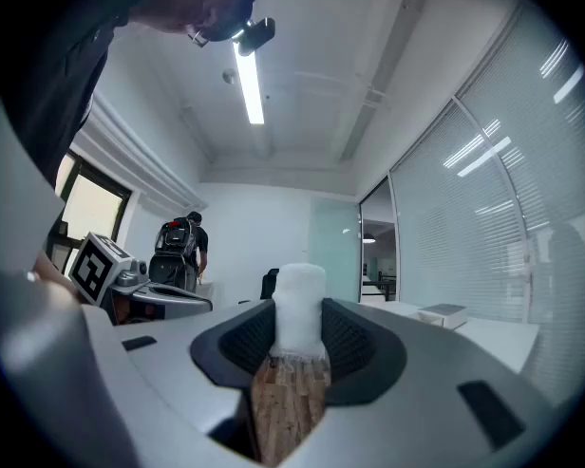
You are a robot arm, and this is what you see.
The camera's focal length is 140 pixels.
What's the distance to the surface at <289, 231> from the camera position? Depth: 7.1 feet.
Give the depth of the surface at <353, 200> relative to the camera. It's 7.7 feet away.
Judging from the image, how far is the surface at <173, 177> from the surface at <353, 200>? Somewhere around 9.4 feet.
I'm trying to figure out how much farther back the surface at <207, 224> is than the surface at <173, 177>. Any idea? Around 2.0 feet, I think.
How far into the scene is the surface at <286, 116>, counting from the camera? Roughly 6.2 feet.
